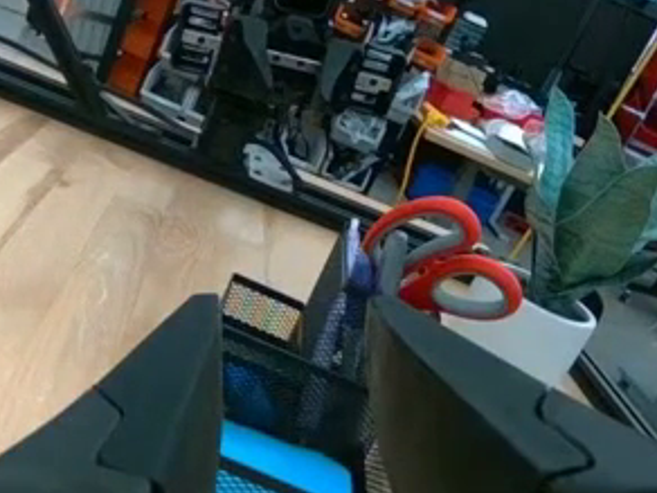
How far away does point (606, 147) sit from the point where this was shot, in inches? 20.7 in.
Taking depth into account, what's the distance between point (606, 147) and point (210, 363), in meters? 0.492 m.
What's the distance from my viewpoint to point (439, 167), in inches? 120.6 in.
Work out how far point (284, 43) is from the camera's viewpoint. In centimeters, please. 57.0 cm.
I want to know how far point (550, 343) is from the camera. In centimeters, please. 58.5 cm.
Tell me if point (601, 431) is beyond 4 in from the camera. No.
